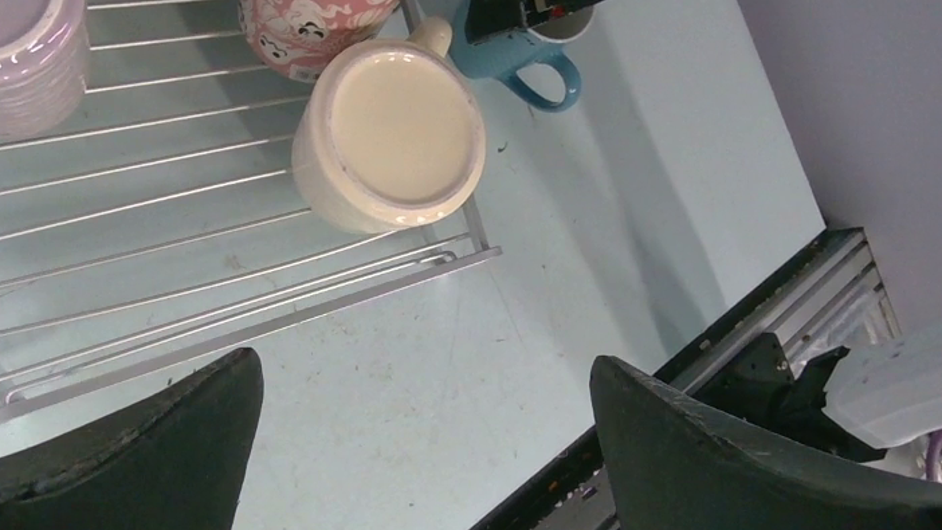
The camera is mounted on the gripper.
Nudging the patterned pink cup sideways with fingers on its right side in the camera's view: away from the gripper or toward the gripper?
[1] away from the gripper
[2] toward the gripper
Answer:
[1] away from the gripper
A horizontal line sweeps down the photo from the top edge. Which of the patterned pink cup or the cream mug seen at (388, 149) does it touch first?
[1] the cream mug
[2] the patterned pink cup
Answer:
[2] the patterned pink cup
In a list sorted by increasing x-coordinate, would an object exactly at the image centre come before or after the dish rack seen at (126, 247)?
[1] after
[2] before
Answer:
[1] after
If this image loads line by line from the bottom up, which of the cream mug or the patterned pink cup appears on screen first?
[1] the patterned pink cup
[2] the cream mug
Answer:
[2] the cream mug
